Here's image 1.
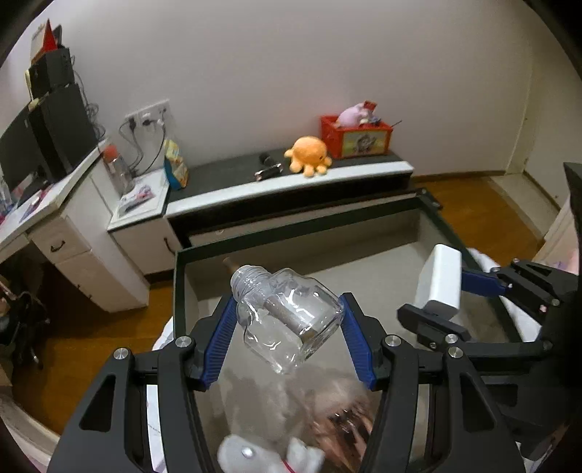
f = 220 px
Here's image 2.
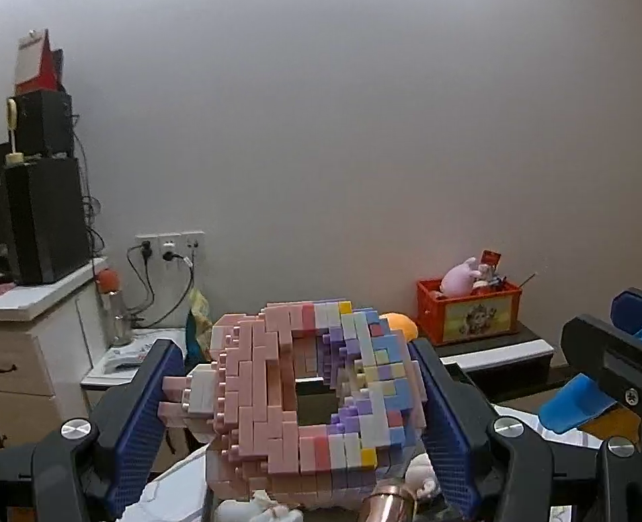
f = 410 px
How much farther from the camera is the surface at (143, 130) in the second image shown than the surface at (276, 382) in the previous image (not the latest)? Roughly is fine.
111 centimeters
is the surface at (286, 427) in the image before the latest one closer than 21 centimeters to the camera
Yes
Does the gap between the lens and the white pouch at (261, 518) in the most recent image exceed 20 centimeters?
Yes
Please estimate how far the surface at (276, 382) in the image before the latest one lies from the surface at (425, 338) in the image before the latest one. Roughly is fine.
12 centimeters
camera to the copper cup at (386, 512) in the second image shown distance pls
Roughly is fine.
28 centimeters
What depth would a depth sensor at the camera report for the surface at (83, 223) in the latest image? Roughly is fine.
123 centimeters
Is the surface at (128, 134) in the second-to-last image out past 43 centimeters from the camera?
Yes
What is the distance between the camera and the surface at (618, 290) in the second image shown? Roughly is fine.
161 centimeters
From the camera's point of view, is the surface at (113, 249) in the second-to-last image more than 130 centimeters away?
No
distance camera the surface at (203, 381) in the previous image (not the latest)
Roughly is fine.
6 centimeters
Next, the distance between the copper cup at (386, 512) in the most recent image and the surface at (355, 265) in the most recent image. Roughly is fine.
118 centimeters
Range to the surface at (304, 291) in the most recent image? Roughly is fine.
145 centimeters
